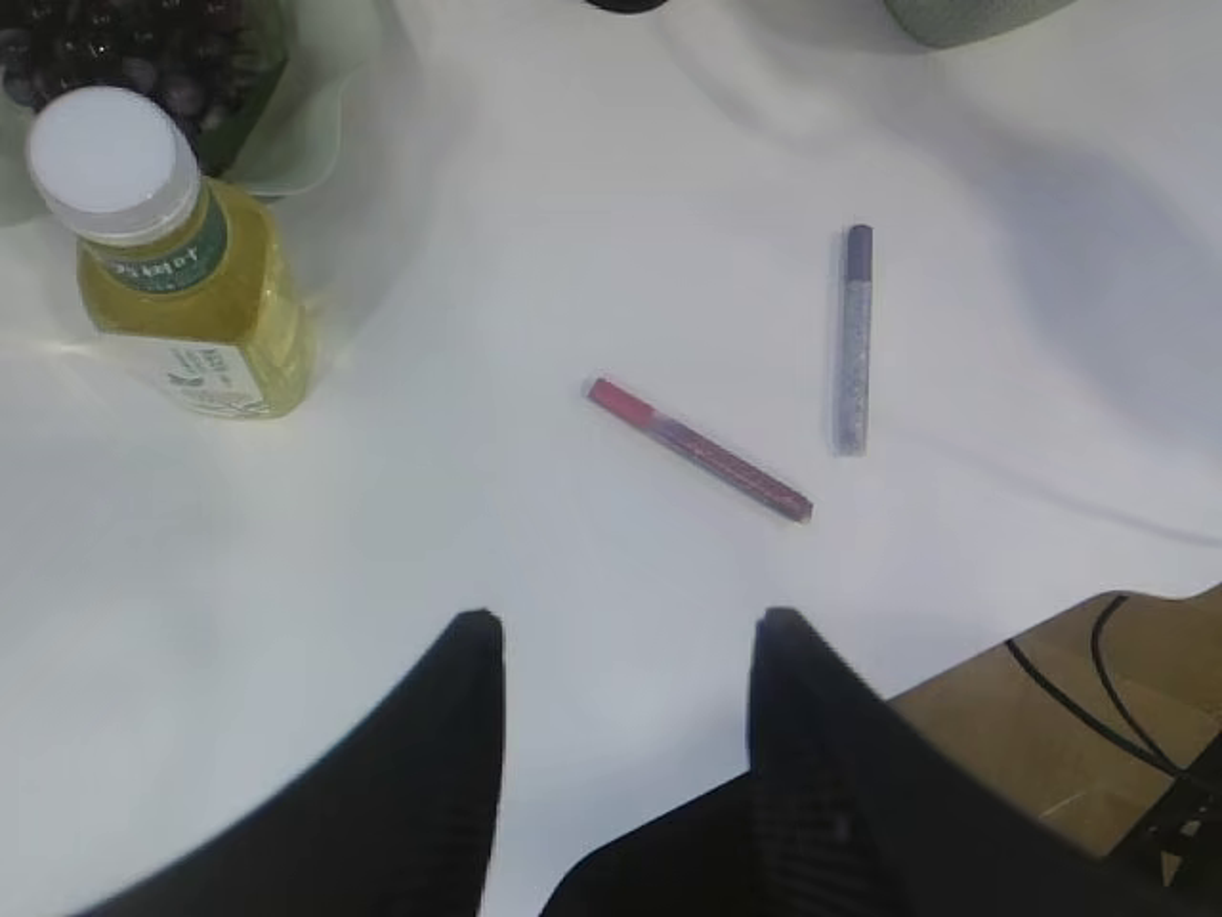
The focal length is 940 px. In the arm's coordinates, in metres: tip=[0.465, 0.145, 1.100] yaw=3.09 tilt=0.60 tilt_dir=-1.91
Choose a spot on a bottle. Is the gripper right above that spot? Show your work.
Bottle: pixel (184, 281)
Where the gripper would land: (484, 633)
Offset right in the image ~ -0.108 m
Offset up in the image ~ 0.112 m
Image right, in the arm's axes = (cos(yaw), sin(yaw)) = (cos(3.09), sin(3.09)) = (-0.999, 0.052)
Image up, in the arm's axes = (-sin(yaw), cos(yaw)) = (-0.052, -0.999)
Move = offset right * image right + offset up * image up = -0.108 * (-0.999, 0.052) + 0.112 * (-0.052, -0.999) = (0.102, -0.118) m
New position = tip + move = (0.465, 0.145) + (0.102, -0.118) = (0.567, 0.027) m
Length of the move = sqrt(0.102**2 + (-0.118)**2) = 0.156 m
Lined up (within 0.02 m)? 0.156 >= 0.02, so no
